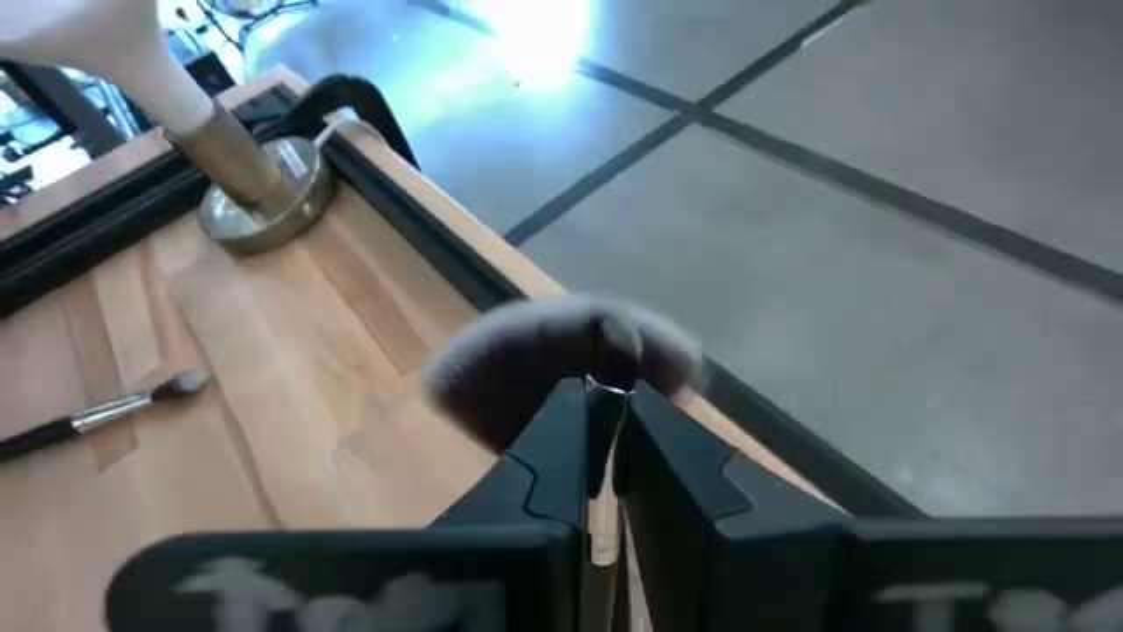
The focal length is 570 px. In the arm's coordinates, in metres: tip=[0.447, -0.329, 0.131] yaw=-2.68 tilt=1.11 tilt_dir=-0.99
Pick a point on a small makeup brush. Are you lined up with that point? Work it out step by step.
Small makeup brush: at (185, 385)
Where the gripper would land if it went straight down: (677, 604)
Offset right in the picture ≈ -0.252 m
Offset up in the picture ≈ 0.121 m
Picture right, in the arm's axes = (cos(yaw), sin(yaw)) = (cos(-2.68), sin(-2.68)) = (-0.895, -0.445)
Picture up, in the arm's axes = (-sin(yaw), cos(yaw)) = (0.445, -0.895)
Move = offset right × picture right + offset up × picture up = -0.252 × (-0.895, -0.445) + 0.121 × (0.445, -0.895) = (0.279, 0.004) m
Goal = tip + move = (0.447, -0.329) + (0.279, 0.004) = (0.726, -0.325) m
Distance to move = √(0.279² + 0.004²) = 0.279 m
Lined up (within 0.02 m)? 0.279 ≥ 0.02, so no
